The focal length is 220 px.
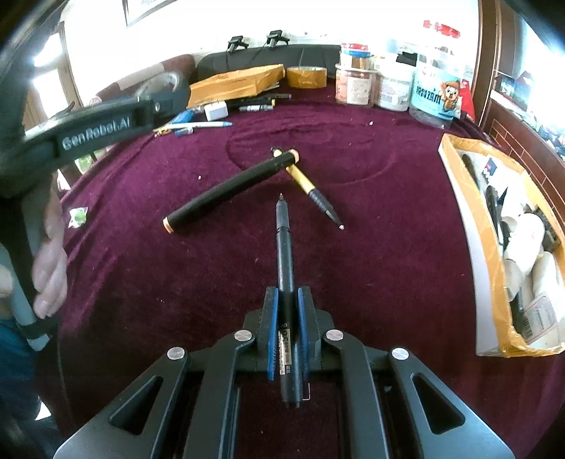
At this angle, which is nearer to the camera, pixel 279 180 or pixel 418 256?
pixel 418 256

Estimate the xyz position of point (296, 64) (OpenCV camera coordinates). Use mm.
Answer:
(78, -1128, 1069)

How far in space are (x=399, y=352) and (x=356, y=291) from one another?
7.6 cm

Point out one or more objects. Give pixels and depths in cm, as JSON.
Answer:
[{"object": "black marker", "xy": [230, 191], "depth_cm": 18.8}, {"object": "cloth", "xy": [388, 247], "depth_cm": 15.6}, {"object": "black pen", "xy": [285, 282], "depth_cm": 11.4}, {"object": "yellow pen", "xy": [311, 185], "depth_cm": 19.3}]

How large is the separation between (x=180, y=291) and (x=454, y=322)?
7.97 inches

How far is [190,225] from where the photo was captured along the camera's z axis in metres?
0.183

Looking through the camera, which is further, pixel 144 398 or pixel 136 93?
pixel 136 93

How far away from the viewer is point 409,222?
0.558 ft

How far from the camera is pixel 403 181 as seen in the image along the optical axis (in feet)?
0.673

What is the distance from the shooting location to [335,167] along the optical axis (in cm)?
22.2

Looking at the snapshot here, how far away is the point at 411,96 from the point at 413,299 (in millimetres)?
417

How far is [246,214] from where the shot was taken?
0.612 ft

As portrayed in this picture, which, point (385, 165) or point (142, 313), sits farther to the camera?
point (385, 165)

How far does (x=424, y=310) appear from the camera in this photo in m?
0.123

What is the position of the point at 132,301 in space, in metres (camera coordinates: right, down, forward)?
(-0.121, 0.050, 0.138)

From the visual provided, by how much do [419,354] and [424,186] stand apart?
6.96 inches

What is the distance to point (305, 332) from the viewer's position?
78 mm

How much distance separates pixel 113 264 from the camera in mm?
159
